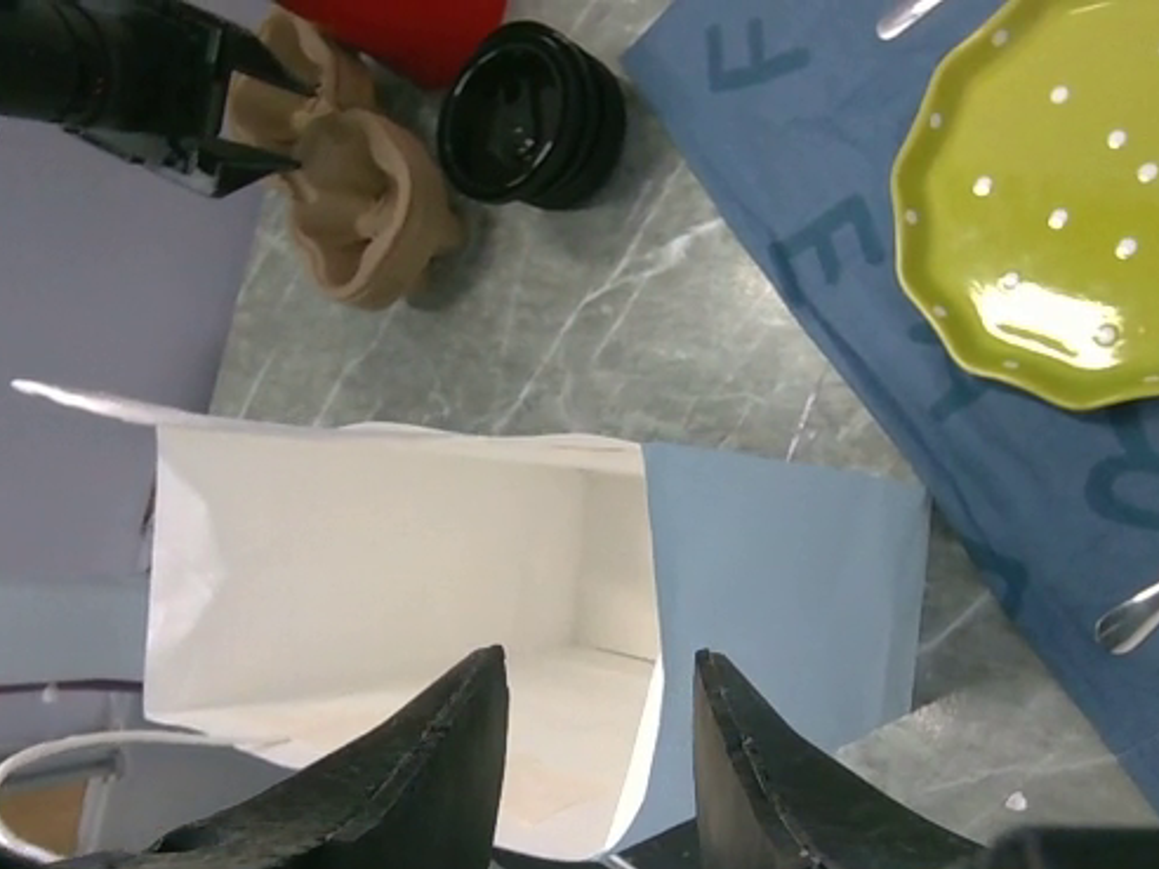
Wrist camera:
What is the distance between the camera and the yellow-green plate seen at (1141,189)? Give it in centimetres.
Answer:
39.1 cm
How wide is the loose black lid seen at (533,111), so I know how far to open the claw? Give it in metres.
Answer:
0.099 m
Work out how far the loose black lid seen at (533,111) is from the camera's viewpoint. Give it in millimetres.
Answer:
508 mm
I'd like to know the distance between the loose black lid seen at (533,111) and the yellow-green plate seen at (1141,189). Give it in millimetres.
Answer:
309 mm
